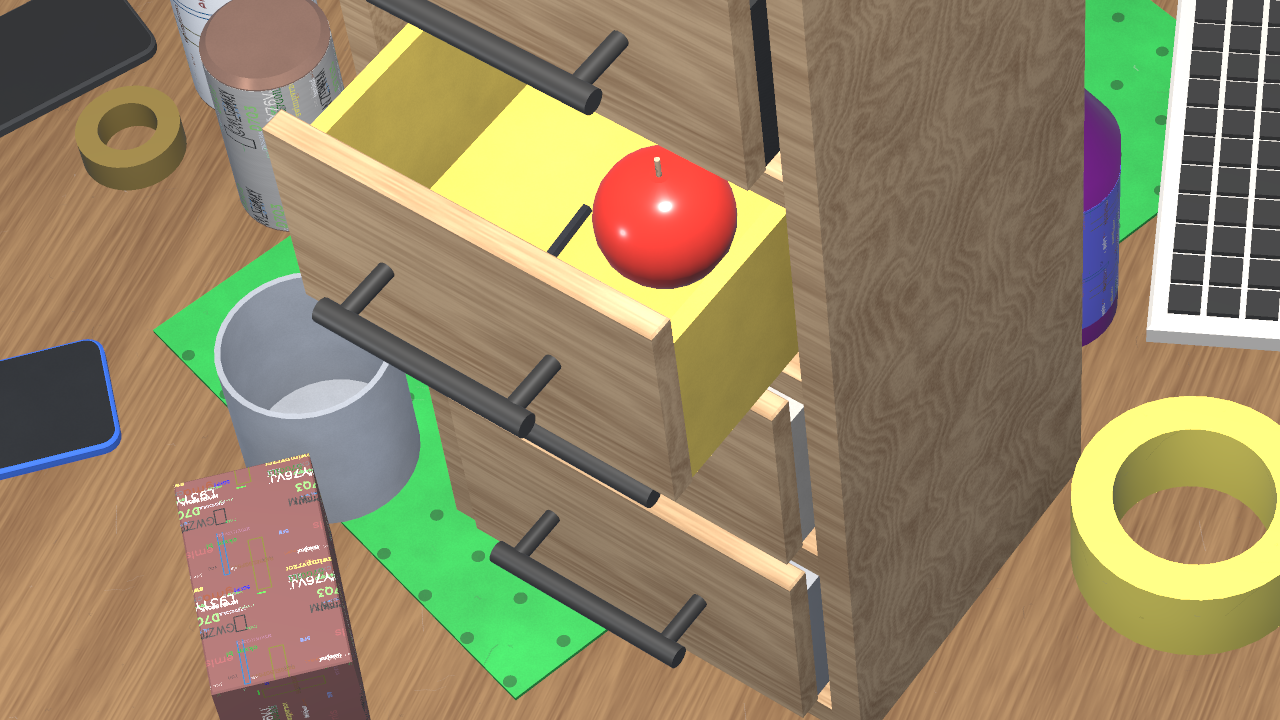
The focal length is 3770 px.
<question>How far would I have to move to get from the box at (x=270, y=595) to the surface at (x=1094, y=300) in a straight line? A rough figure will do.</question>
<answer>0.4 meters.</answer>
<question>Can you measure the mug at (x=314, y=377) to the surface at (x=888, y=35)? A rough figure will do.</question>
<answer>0.6 meters.</answer>
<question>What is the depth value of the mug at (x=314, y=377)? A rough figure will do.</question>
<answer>1.9 meters.</answer>
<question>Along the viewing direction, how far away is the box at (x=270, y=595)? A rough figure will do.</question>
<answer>1.7 meters.</answer>
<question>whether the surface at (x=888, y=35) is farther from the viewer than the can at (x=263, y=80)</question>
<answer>No.</answer>
